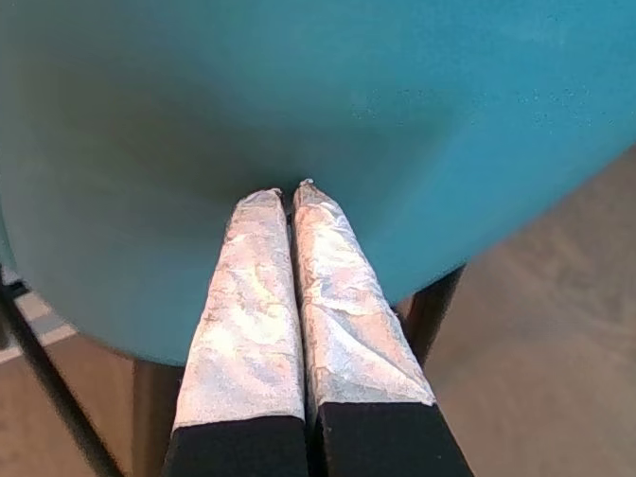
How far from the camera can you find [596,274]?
111.7cm

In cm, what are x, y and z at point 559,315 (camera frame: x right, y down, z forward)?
(38.0, 12.3, 104.9)

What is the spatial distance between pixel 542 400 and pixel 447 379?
0.462 feet

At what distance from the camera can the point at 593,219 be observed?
1.200 m

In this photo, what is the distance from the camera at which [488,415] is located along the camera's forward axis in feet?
2.991

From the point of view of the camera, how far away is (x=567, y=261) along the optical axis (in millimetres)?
1125

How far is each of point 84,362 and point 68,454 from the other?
0.131 m

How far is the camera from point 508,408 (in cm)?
92.5

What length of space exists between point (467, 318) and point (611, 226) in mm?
382

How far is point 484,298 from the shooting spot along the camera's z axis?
103.9cm

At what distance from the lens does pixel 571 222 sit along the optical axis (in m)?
1.182

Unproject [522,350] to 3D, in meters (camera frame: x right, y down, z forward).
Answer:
(0.306, 0.171, 0.992)

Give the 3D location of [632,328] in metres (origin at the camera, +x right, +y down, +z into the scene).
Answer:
(0.495, 0.144, 1.062)

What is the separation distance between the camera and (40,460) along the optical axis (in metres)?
0.728

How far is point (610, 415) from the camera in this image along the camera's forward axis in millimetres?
955
